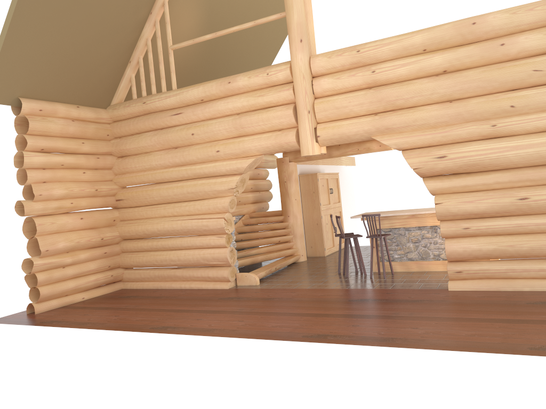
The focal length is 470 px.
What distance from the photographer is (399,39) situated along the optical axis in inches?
324

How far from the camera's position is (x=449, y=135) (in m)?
7.94

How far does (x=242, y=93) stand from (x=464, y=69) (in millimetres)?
4337

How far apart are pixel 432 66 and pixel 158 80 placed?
719cm

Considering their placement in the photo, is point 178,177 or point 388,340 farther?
point 178,177

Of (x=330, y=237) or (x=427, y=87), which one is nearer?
(x=427, y=87)

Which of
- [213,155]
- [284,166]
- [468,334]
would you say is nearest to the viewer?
[468,334]

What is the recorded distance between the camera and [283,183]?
1305cm

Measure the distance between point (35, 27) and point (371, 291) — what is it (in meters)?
7.96

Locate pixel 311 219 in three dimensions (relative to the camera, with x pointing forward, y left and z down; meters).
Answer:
(13.69, -1.12, 0.44)

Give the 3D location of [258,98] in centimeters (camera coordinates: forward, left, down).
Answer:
(959, 29, -216)

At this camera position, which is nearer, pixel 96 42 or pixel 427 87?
pixel 427 87

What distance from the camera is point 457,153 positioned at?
783 cm

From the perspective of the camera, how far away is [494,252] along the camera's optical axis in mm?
7696

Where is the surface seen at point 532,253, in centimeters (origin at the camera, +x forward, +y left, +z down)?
(745, -409, 77)

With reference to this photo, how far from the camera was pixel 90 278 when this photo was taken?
10.7 m

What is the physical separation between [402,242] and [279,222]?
4.03 metres

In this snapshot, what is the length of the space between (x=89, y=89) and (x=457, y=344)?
9290 millimetres

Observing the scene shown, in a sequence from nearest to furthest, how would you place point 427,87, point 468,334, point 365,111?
point 468,334, point 427,87, point 365,111

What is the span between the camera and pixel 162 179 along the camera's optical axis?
429 inches

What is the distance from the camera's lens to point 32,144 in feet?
31.4

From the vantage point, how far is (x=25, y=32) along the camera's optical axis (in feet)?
28.9

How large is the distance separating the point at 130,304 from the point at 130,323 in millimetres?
1669
